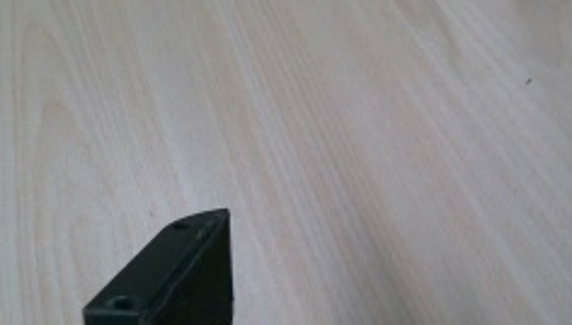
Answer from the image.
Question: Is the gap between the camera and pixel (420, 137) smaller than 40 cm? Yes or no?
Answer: yes

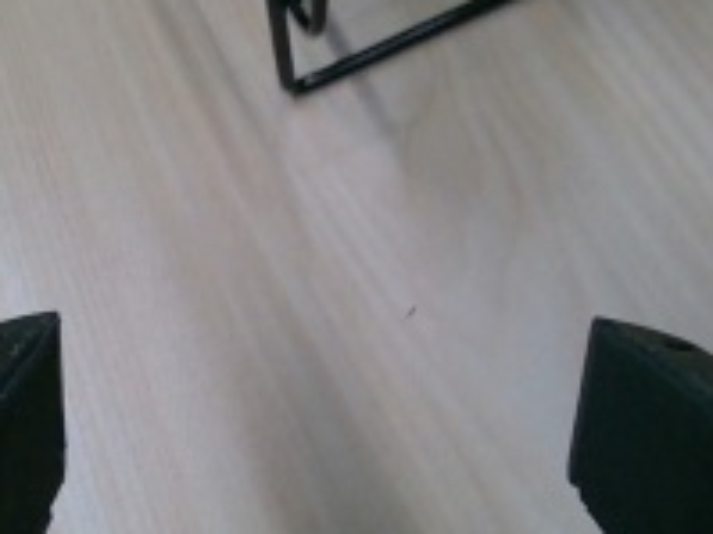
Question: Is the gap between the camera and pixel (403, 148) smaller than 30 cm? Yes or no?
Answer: yes

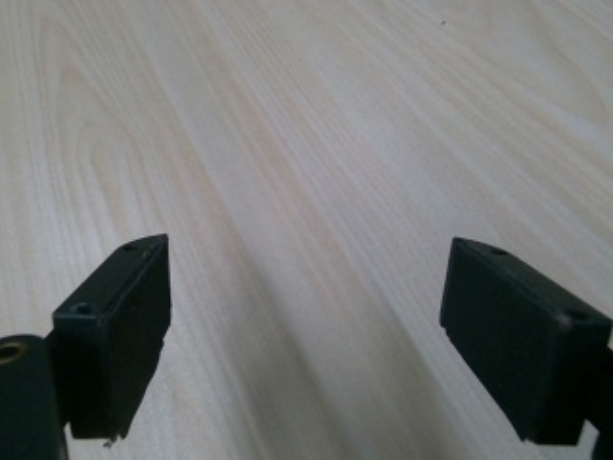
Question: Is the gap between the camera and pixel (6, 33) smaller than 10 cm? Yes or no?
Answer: no

